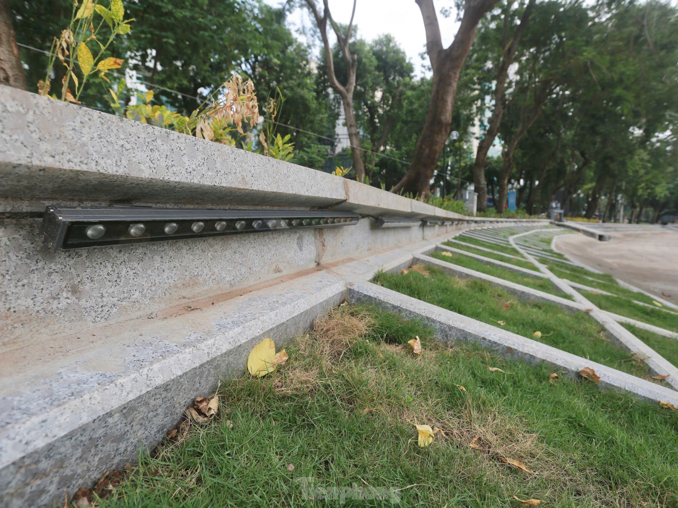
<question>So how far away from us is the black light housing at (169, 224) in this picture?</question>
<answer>77.3 cm</answer>
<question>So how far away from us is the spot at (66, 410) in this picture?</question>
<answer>55.6 cm</answer>
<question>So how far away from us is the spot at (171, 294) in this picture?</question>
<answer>86.4 cm</answer>
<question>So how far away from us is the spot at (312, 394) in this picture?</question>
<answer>82.2 cm</answer>
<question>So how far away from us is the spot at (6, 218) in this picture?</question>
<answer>64.5 cm</answer>
